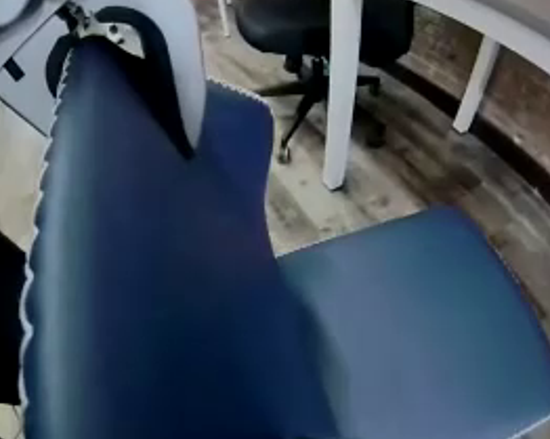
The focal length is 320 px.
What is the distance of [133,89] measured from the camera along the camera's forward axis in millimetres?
150

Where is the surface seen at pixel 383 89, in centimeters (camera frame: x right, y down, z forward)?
(53.8, -64.5, 155.7)

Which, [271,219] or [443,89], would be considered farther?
[443,89]

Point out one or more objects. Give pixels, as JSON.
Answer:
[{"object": "seat", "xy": [416, 328]}, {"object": "backrest", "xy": [158, 377]}]

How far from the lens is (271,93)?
1.429m

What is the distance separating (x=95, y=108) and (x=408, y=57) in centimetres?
173.3

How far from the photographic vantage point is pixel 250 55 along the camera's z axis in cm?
186.7

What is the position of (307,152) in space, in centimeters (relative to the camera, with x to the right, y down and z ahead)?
(13.2, -26.9, 129.4)

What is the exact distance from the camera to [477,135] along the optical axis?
52.19 inches

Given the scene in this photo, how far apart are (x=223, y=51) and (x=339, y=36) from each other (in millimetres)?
1423

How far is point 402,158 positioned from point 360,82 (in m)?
0.438

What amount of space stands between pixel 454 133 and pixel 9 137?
8.387ft

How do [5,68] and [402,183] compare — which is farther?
[402,183]

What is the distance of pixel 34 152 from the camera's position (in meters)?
1.520

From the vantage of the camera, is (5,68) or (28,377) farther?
(5,68)

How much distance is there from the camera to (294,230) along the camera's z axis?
106.4 centimetres

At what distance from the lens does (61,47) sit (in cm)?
12.7

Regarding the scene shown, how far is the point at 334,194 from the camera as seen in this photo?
1.152 meters
